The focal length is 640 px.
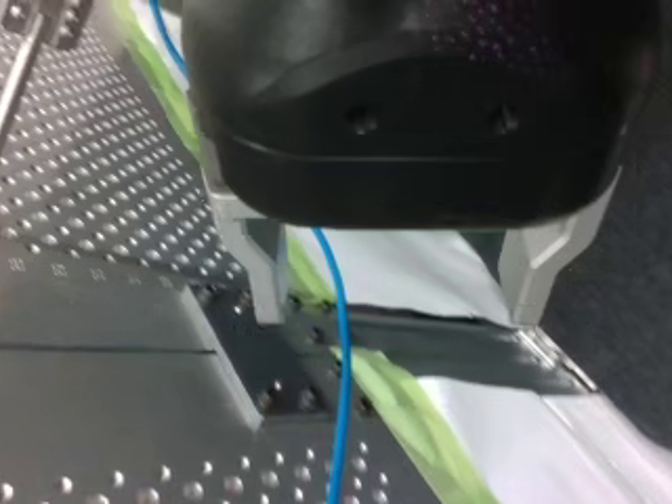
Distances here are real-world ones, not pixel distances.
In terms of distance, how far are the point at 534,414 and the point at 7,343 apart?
0.37 m

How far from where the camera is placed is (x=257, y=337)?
0.36 m

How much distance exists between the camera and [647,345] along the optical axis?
0.57 metres

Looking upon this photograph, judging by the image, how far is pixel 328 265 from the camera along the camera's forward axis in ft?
1.61

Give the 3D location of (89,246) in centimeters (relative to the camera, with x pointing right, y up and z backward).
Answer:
(-13.6, 0.3, -35.6)

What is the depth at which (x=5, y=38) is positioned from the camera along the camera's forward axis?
0.52 metres

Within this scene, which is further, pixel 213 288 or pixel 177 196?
pixel 177 196

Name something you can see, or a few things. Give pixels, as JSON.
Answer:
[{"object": "cable", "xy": [343, 347]}]

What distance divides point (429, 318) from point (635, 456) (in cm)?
20.4

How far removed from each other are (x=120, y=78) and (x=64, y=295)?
0.34 m

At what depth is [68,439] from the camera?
24.5 cm

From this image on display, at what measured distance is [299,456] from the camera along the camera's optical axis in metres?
0.31

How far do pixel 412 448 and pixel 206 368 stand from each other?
0.13 metres

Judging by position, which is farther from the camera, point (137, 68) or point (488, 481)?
point (137, 68)

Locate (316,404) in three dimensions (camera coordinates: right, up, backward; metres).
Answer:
(-0.011, -0.082, -0.342)

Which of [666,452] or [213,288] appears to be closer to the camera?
[213,288]

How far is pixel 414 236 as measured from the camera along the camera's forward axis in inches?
28.51

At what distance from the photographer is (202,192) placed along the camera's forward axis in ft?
1.61
